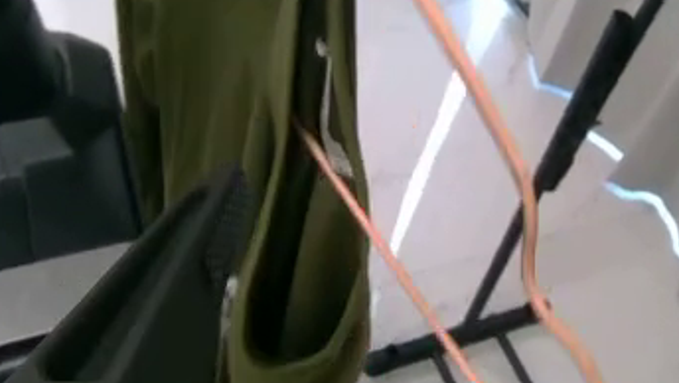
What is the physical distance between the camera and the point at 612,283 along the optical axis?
1376mm

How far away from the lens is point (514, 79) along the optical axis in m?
1.81

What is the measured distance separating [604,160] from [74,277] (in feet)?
4.94

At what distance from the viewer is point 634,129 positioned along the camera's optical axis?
5.073 ft

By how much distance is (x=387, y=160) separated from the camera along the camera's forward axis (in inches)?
60.93

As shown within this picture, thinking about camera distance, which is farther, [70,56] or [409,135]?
[409,135]

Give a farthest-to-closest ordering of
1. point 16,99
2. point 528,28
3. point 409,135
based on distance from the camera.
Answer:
1. point 528,28
2. point 409,135
3. point 16,99

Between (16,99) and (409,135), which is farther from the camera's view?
(409,135)

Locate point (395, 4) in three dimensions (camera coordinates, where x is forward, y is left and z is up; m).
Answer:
(1.971, -0.178, 0.575)

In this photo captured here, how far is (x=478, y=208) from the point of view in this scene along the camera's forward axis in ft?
4.87

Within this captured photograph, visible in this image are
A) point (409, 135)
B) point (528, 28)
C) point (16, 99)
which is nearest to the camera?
point (16, 99)

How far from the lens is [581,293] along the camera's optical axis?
4.439ft

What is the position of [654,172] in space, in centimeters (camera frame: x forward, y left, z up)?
(149.4, -78.5, 4.8)

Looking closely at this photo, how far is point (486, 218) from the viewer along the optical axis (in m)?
1.46

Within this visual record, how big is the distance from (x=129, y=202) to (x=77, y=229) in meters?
0.04

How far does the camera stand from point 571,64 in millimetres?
1713

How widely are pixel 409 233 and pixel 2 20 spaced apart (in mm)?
1058

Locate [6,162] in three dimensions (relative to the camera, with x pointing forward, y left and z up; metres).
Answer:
(0.463, 0.219, 0.019)

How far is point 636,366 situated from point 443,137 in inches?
28.41

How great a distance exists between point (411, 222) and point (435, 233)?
0.06 metres

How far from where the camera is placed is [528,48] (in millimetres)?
1908

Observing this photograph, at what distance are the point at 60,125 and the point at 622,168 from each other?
1398 millimetres
